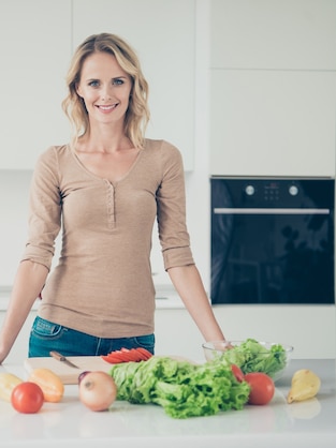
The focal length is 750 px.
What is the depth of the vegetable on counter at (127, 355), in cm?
164.6
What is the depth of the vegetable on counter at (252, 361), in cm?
150.0
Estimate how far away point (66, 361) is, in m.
1.717
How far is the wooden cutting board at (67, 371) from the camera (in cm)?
165.3
